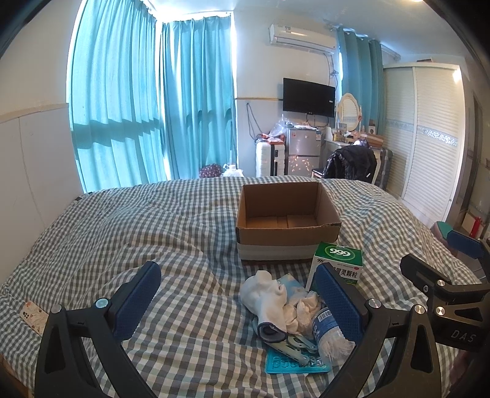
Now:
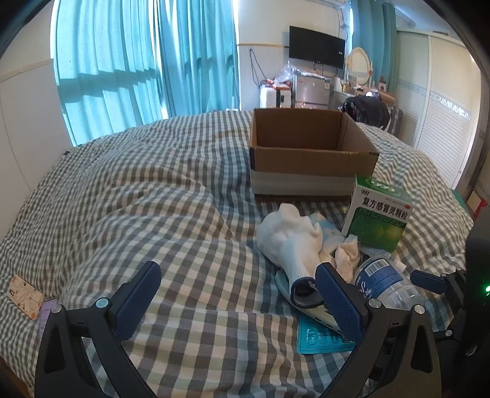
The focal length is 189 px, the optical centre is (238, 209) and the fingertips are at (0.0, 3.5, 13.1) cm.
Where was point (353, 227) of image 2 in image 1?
[313, 285]
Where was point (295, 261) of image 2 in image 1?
[262, 312]
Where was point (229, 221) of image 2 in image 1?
[221, 280]
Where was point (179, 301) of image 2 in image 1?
[185, 333]
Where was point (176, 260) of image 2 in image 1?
[184, 308]
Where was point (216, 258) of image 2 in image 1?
[210, 308]
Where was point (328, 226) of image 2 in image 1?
[295, 284]
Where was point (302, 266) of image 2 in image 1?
[265, 316]
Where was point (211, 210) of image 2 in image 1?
[207, 273]
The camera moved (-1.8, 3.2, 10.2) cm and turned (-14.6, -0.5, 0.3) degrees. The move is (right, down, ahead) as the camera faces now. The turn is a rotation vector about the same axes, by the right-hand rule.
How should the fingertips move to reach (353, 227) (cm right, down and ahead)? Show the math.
Match in image 1: (313, 285)
Lens distortion: too large to triangulate
Depth by eye ≈ 22.1 cm
Right of the camera ≈ 15.6 cm
Down from the camera ≈ 2.4 cm
Offset = (right, down, depth) - fingertips = (15.6, 2.4, 22.1) - (0.0, 3.5, 13.1) = (15.6, -1.1, 9.0) cm
Between the fingers? no
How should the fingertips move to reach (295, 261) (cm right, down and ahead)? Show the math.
Match in image 1: (262, 312)
Lens distortion: large, but it mostly cancels out here
With the camera's turn undone = (262, 312) rotated by (14.6, 0.5, -0.3) degrees = (262, 256)
Parallax in x = 262 - 295 = -33 px
Pixels from centre = 262 - 238 = 24 px
Depth = (focal length · move right - pixels from centre · move ahead) / parallax = (189 · (-1.8) - 24 · 10.2) / (-33) = (-340.2 - 244.8) / (-33) = -585 / (-33) = 17.7 cm
Right of the camera ≈ 5.8 cm
Down from the camera ≈ 5.1 cm
Offset = (right, down, depth) - fingertips = (5.8, 5.1, 17.7) - (0.0, 3.5, 13.1) = (5.8, 1.6, 4.6) cm
Between the fingers? no
